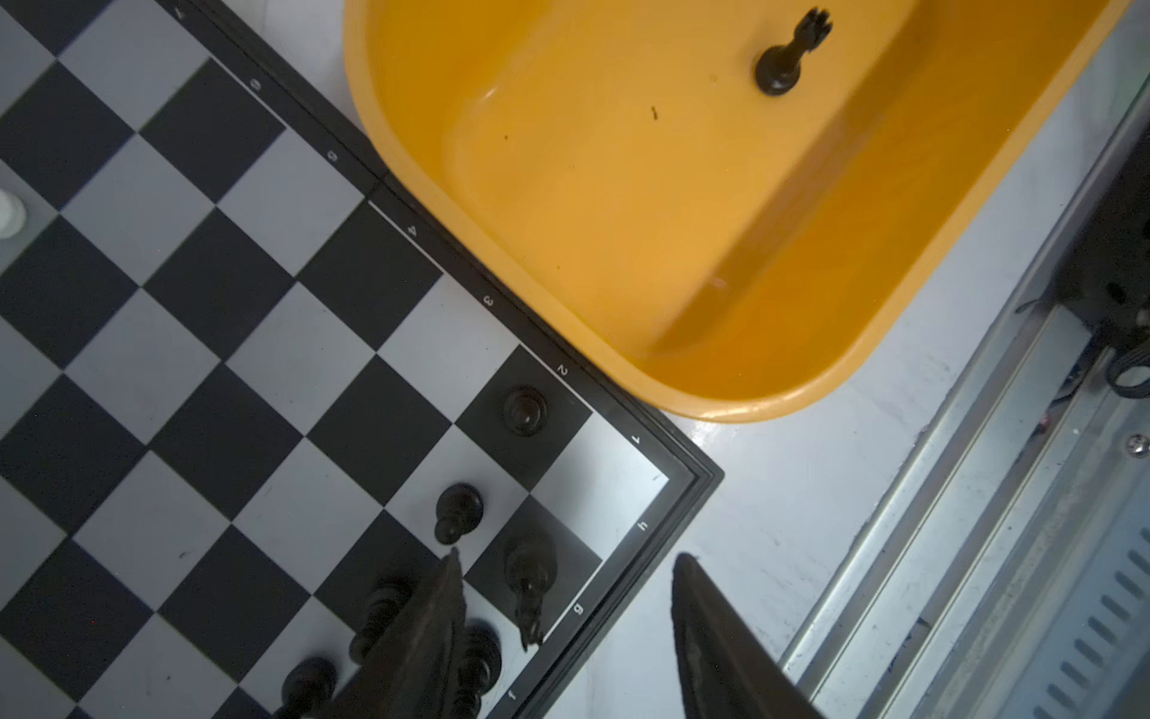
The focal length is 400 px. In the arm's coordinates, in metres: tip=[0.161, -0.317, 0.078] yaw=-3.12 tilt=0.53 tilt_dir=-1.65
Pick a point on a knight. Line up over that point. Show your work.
Knight: pixel (529, 579)
Where the gripper would land: (557, 510)
Gap right in the image ≈ -0.010 m
Gap up in the image ≈ -0.019 m
Image right, in the arm's axes = (cos(yaw), sin(yaw)) = (cos(-3.12), sin(-3.12)) = (-1.000, -0.022)
Image up, in the arm's axes = (-sin(yaw), cos(yaw)) = (0.022, -1.000)
Move = gap right × image right + gap up × image up = -0.010 × (-1.000, -0.022) + (-0.019) × (0.022, -1.000) = (0.010, 0.019) m
Goal = tip + move = (0.161, -0.317) + (0.010, 0.019) = (0.171, -0.298) m
Distance to move = √(0.010² + 0.019²) = 0.021 m
Lined up already (within 0.02 m)? 0.021 ≥ 0.02, so no
